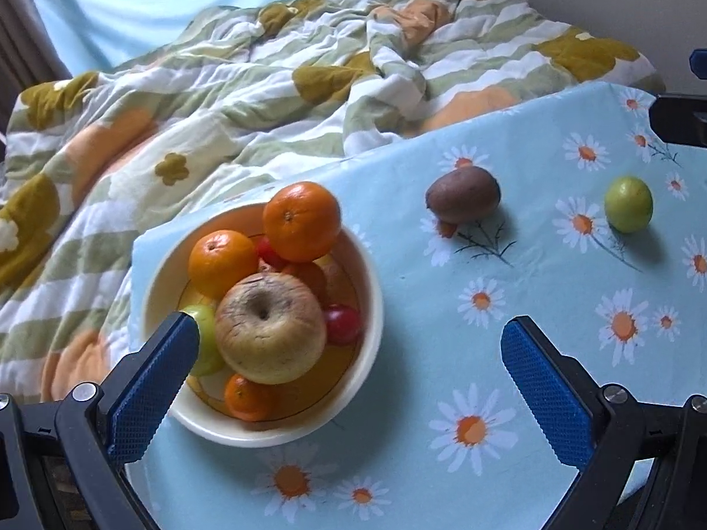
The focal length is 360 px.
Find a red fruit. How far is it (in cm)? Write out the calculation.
Position in the image: (344, 324)
Endpoints: (342, 303), (345, 345)
Size in pixels = √((345 − 342)² + (345 − 303)²) = 42 px
Physical size ≈ 3.0 cm
Distance = focal length × physical size / size in pixels = 360 × 3.0 / 42 = 25.7 cm
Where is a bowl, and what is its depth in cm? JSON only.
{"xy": [372, 324], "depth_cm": 23.4}
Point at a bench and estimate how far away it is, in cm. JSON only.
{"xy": [413, 499], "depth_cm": 18.6}
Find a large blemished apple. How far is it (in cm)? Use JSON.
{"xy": [270, 327], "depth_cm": 19.8}
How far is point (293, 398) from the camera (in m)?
0.23
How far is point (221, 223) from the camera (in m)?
0.30
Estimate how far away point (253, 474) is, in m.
0.21
